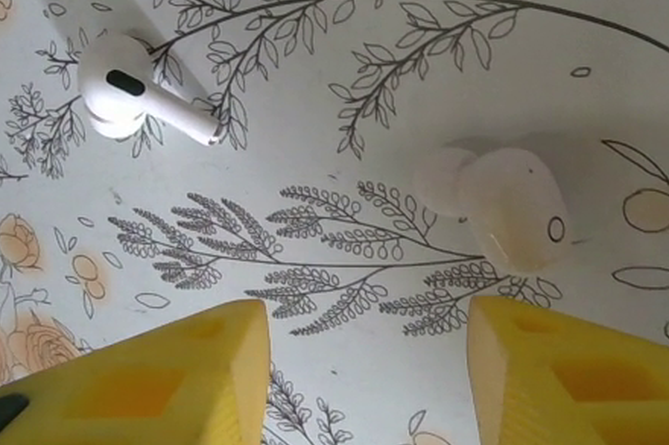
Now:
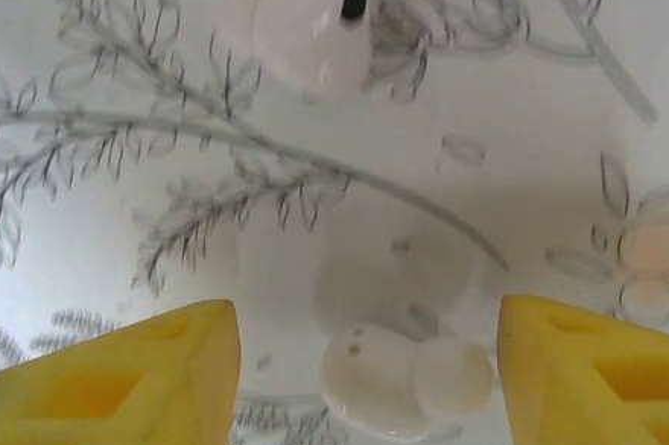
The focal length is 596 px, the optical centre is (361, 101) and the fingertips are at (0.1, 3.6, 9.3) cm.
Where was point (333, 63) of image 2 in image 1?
out of view
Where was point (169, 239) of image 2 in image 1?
[362, 101]
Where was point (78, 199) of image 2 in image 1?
[285, 77]
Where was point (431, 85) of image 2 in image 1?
out of view
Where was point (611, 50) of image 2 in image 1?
out of view
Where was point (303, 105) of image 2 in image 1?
out of view
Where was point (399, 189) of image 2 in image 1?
[568, 12]
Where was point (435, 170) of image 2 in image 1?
out of view
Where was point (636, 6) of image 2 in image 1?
out of view
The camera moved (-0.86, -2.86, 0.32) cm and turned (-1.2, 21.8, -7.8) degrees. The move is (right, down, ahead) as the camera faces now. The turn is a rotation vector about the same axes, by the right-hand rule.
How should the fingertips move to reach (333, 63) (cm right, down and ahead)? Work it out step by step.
Match in image 1: out of view, so can't triangulate
Depth ≈ 7.9 cm
Right of the camera = (x - centre x) · depth / focal length = (333 - 361) · 7.9 / 596 = -0.4 cm
Down from the camera = (y - centre y) · depth / focal length = (63 - 101) · 7.9 / 596 = -0.5 cm
Offset = (right, down, depth) - fingertips = (-0.4, -0.5, 7.9) - (0.1, 3.6, 9.3) = (-0.5, -4.1, -1.4) cm
Between the fingers? no
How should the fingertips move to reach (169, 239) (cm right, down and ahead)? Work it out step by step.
Match in image 1: (362, 101)
Lens distortion: small
Corrected for the turn = (362, 101) rotated by (1.2, -21.8, 7.8) degrees = (125, 72)
Shift in y = 72 - 239 = -167 px
Pixels from centre = 72 - 101 = -29 px
Depth = (focal length · move down - pixels from centre · move ahead) / shift = (596 · (-2.86) - (-29) · 0.32) / (-167) = (-1704.56 - (-9.28)) / (-167) = -1695.28 / (-167) = 10.2 cm
Right of the camera = (x - centre x) · depth / focal length = (169 - 361) · 10.2 / 596 = -3.3 cm
Down from the camera = (y - centre y) · depth / focal length = (239 - 101) · 10.2 / 596 = 2.4 cm
Offset = (right, down, depth) - fingertips = (-3.3, 2.4, 10.2) - (0.1, 3.6, 9.3) = (-3.4, -1.2, 0.9) cm
Between the fingers? maybe
